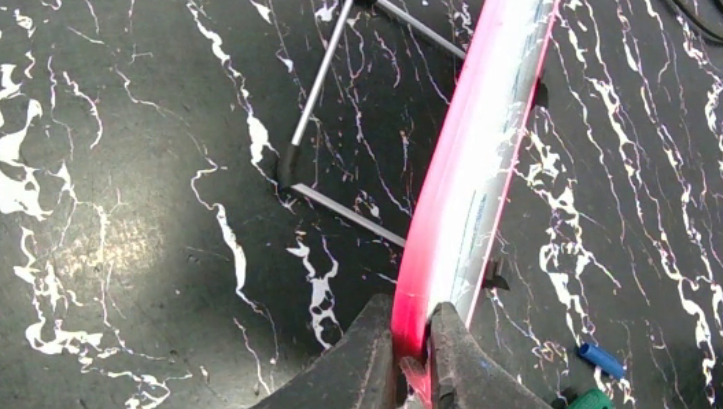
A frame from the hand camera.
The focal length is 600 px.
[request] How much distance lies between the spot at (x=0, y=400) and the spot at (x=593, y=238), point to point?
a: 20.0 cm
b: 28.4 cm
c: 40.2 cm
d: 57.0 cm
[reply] c
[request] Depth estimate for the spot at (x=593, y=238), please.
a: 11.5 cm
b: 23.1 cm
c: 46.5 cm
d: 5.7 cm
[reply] c
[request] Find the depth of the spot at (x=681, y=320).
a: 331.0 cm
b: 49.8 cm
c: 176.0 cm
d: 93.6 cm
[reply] b
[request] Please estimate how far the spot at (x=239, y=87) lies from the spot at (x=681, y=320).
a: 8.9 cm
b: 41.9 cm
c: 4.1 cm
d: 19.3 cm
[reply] b
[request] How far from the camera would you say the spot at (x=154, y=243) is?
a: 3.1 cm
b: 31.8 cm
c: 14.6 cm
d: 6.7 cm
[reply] b
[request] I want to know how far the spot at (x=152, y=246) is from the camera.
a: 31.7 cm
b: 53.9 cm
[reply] a
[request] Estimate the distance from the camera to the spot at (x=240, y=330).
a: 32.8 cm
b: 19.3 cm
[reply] a
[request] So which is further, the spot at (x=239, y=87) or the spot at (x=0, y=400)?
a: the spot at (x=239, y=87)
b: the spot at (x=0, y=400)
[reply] a
